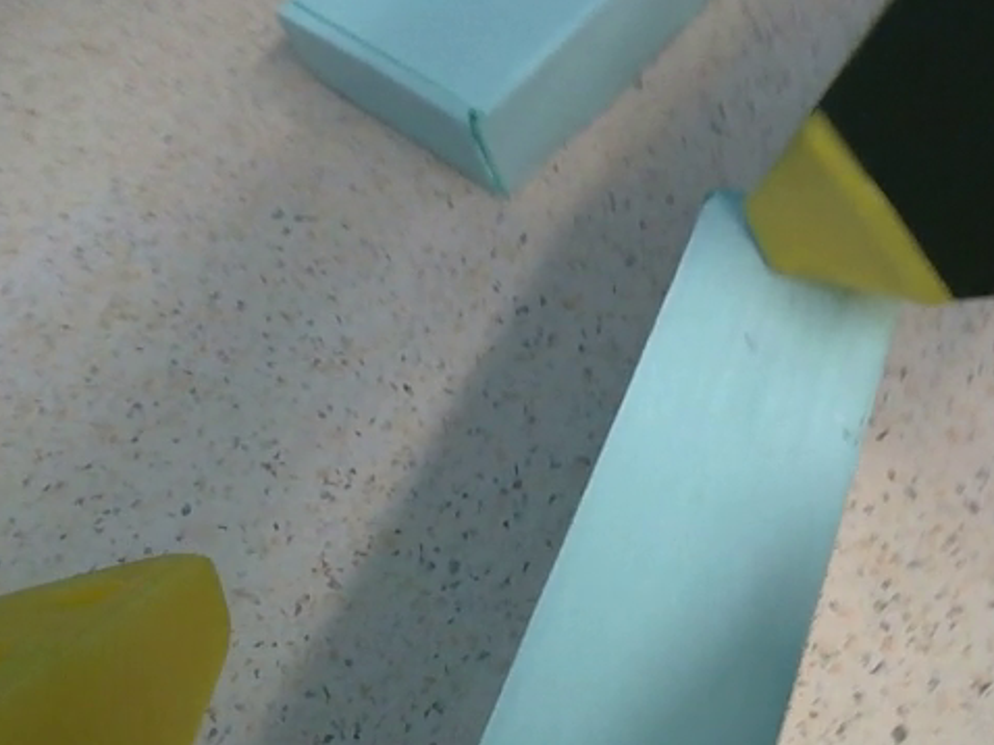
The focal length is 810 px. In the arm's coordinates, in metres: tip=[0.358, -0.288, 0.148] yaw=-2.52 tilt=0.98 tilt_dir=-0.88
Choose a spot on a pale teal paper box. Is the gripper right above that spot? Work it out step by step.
Pale teal paper box: at (506, 5)
Going straight down, the gripper lands at: (645, 639)
Error right in the picture ≈ -0.050 m
Error up in the picture ≈ 0.212 m
Picture right, in the arm's axes = (cos(yaw), sin(yaw)) = (cos(-2.52), sin(-2.52)) = (-0.813, -0.582)
Picture up, in the arm's axes = (-sin(yaw), cos(yaw)) = (0.582, -0.813)
Move = error right × picture right + error up × picture up = -0.050 × (-0.813, -0.582) + 0.212 × (0.582, -0.813) = (0.164, -0.143) m
Target = tip + move = (0.358, -0.288) + (0.164, -0.143) = (0.522, -0.431) m
Distance to move = √(0.164² + (-0.143)²) = 0.218 m
Lined up (within 0.02 m)? 0.218 ≥ 0.02, so no
